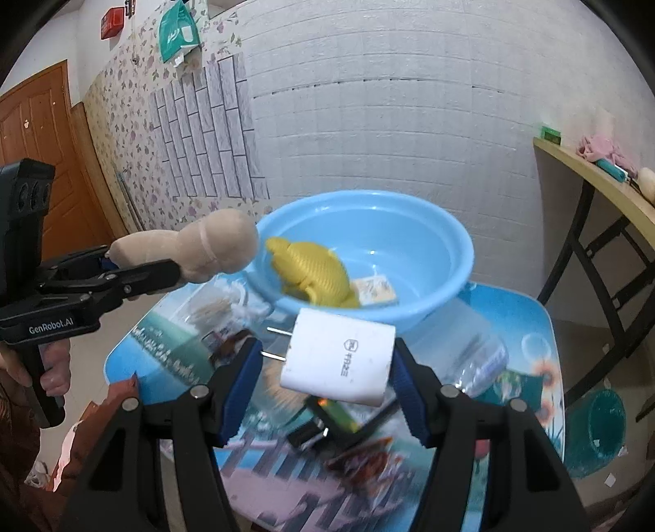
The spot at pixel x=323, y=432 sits 171mm from the camera.
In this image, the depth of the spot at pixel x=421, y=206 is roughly 315mm.
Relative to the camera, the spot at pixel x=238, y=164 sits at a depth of 867mm.
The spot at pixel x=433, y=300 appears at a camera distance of 176mm.
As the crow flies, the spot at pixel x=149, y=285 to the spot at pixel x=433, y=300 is 196mm.
